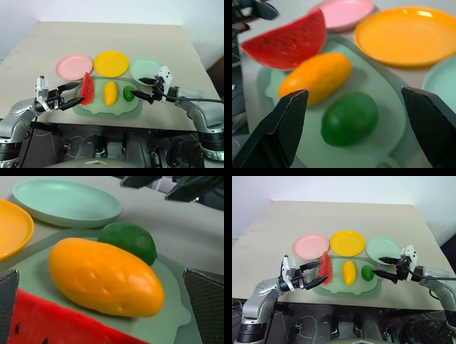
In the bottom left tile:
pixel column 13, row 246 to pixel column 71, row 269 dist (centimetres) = 10.5
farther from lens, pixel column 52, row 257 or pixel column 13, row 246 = pixel column 13, row 246
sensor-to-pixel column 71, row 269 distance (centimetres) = 21.3
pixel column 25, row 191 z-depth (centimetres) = 43.1
